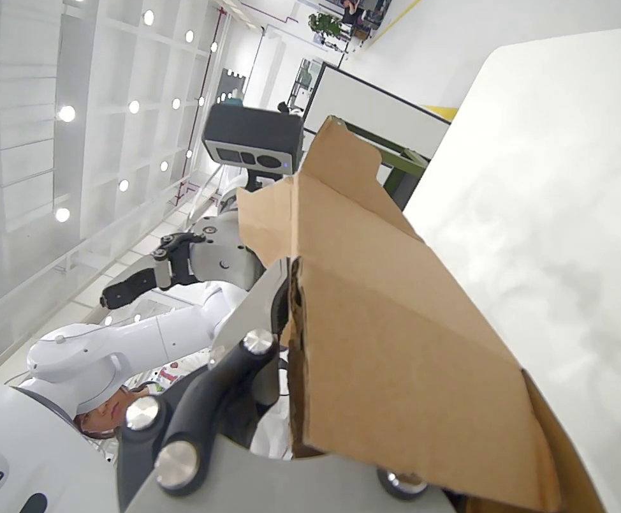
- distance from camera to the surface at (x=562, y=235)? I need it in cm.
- Depth: 26.3 centimeters.
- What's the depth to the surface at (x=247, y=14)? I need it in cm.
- The depth is 513.8 centimeters.
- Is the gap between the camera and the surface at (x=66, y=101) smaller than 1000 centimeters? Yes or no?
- Yes
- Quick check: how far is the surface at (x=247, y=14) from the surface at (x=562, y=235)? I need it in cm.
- 668.7 centimeters
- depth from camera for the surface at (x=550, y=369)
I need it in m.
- Roughly 0.240 meters.
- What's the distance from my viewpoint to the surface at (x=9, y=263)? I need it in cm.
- Maybe 384.3 centimeters.
